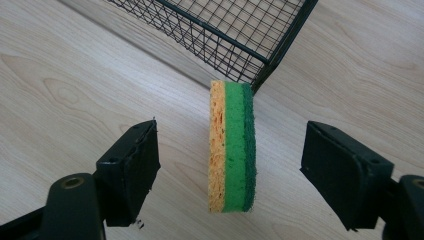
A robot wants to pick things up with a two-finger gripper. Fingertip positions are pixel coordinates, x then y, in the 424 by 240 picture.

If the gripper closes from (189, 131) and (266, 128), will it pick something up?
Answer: Yes

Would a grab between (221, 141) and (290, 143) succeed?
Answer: No

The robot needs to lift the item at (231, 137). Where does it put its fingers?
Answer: [[193, 144], [263, 145]]

